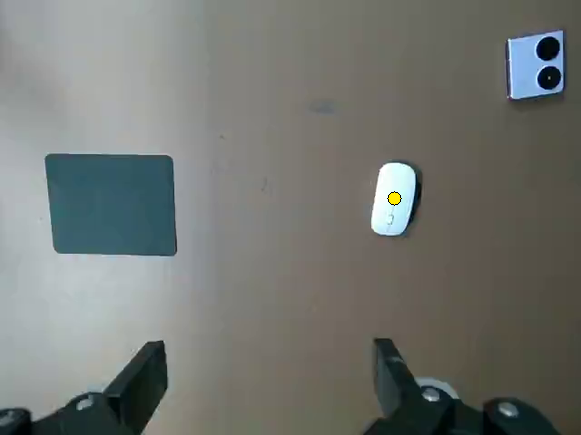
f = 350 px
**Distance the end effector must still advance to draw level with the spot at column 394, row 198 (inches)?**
15.0 inches

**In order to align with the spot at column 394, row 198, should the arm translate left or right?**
Right

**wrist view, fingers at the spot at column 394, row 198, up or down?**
Up

